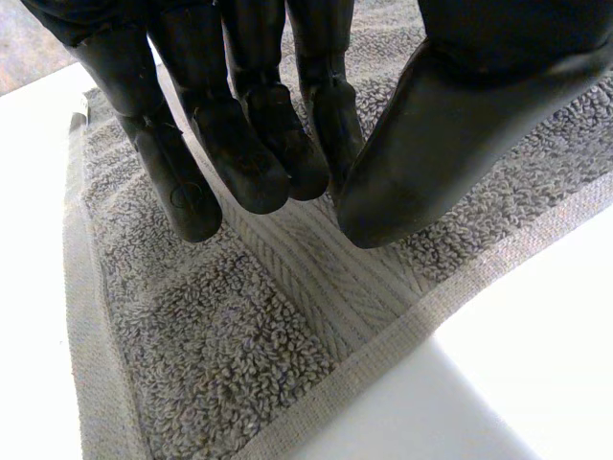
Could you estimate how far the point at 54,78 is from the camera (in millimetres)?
575

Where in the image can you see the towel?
(240, 335)

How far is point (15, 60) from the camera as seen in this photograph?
574 mm
